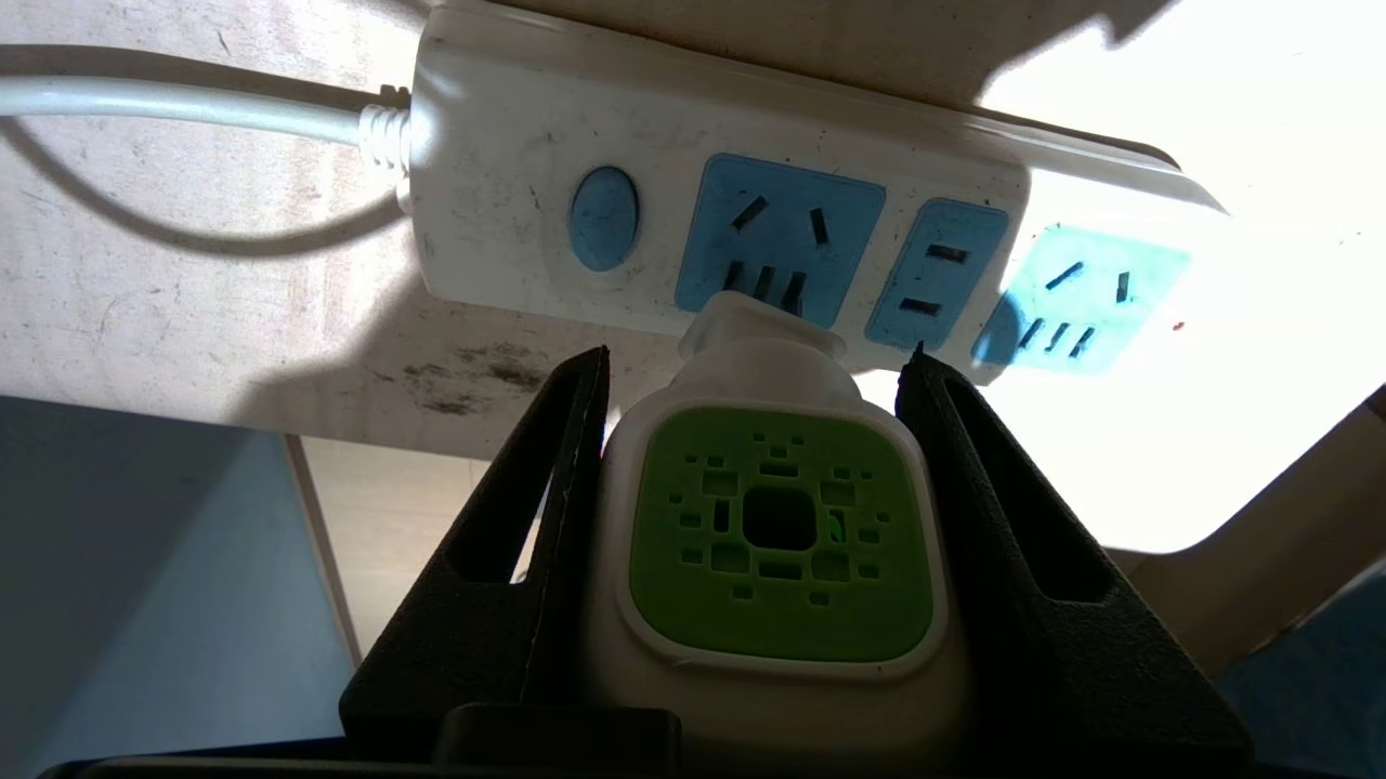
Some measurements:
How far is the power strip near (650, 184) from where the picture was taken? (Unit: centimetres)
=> 14 centimetres.
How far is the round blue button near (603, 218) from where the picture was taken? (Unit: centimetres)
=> 14 centimetres.
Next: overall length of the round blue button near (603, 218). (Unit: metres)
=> 0.02 metres.
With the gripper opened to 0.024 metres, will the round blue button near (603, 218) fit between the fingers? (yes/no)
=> Yes.
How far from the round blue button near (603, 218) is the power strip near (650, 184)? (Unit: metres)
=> 0.01 metres.
